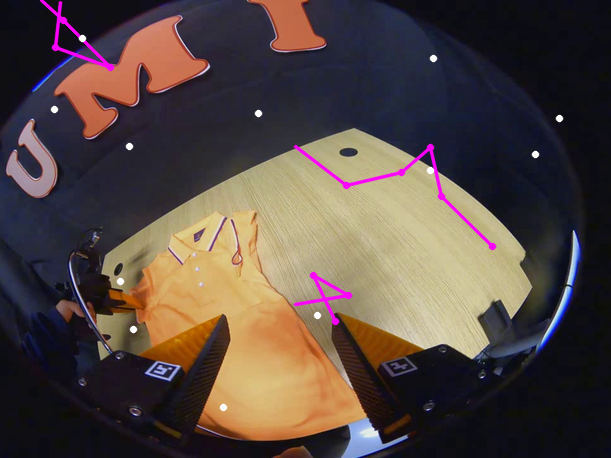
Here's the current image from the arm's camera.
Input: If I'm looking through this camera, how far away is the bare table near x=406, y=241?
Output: ~34.7 cm.
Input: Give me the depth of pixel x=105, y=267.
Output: ~46.1 cm.
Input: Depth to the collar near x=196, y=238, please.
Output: ~45.0 cm.
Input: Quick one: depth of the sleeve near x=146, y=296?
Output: ~35.4 cm.
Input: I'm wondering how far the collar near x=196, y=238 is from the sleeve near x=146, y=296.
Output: ~21.7 cm.
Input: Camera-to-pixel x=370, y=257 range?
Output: ~34.3 cm.
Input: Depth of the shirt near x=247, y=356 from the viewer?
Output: ~25.4 cm.
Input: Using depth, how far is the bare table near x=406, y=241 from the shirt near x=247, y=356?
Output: ~35.4 cm.
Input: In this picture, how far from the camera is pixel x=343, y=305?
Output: ~29.7 cm.
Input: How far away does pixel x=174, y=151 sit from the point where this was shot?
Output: ~41.7 cm.
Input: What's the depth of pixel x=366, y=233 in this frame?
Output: ~37.8 cm.
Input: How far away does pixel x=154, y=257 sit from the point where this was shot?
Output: ~44.1 cm.
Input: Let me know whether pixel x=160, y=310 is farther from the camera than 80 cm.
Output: No.
